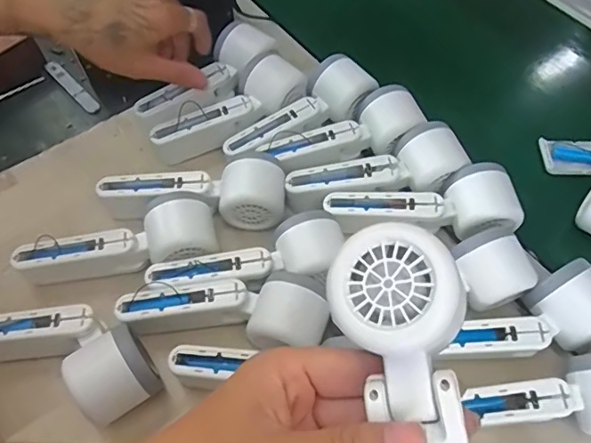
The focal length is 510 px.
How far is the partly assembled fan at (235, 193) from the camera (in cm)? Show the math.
Edges: (96, 191), (284, 191)
Actual span ≈ 17.5 cm
Apparent span = 284 - 96 = 188 px
Distance from the camera = focal length × actual span / apparent span = 510 × 17.5 / 188 = 47.5 cm
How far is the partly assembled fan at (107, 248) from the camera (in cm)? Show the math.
Edges: (10, 264), (214, 211)
Actual span ≈ 18.2 cm
Apparent span = √((214 - 10)² + (264 - 211)²) = 211 px
Distance from the camera = focal length × actual span / apparent span = 510 × 18.2 / 211 = 44.0 cm
